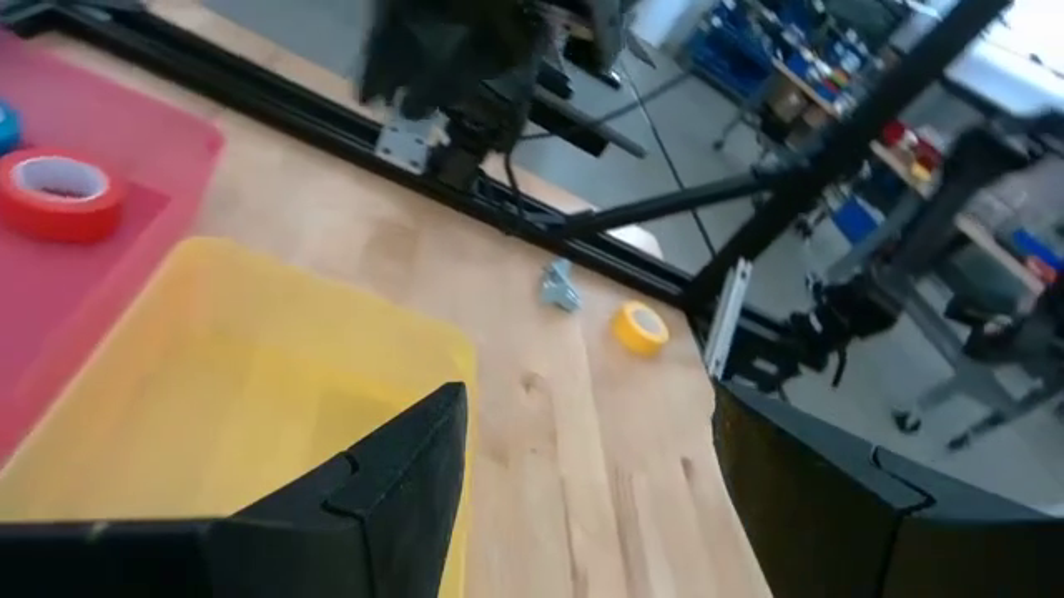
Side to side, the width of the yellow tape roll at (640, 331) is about 6.0cm.
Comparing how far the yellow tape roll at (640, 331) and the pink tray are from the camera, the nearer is the pink tray.
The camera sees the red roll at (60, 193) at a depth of 33.2cm.
